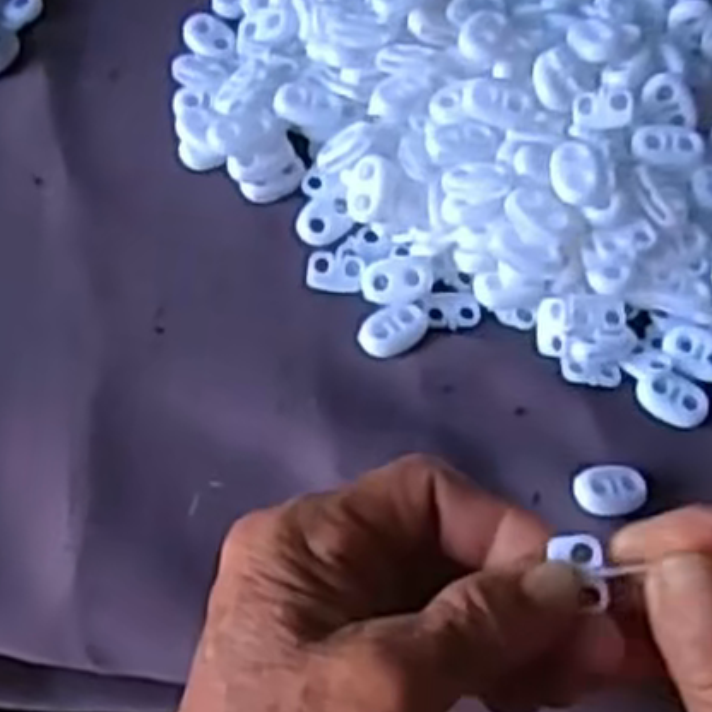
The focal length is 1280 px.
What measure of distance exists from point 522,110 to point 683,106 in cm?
5.1

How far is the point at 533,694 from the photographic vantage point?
11.45 inches

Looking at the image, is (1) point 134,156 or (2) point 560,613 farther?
(1) point 134,156

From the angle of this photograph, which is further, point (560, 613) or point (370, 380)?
point (370, 380)

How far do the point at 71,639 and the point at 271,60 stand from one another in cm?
20.1

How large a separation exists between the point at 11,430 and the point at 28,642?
0.209 ft

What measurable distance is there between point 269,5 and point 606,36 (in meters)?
0.115

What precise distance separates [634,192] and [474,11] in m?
0.082

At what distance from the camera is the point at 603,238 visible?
394mm

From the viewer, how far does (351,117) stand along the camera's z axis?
1.384ft

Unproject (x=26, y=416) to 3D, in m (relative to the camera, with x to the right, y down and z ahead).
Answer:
(-0.100, 0.019, 0.383)

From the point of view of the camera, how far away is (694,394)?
40.3cm

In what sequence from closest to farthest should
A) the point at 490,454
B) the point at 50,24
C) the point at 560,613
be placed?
the point at 560,613, the point at 490,454, the point at 50,24

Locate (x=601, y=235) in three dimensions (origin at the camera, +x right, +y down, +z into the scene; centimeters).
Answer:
(7.4, -3.7, 39.4)

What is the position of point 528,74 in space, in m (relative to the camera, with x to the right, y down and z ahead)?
(0.055, -0.090, 0.412)

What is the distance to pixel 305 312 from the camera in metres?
0.405

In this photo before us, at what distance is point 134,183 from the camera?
42.0 centimetres

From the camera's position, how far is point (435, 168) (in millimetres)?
405

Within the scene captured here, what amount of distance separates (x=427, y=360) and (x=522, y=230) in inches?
1.97

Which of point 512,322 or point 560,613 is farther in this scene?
point 512,322

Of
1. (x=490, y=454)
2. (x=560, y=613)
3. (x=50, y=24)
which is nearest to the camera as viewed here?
(x=560, y=613)

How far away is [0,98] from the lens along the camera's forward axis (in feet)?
1.408

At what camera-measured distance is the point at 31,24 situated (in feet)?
1.443
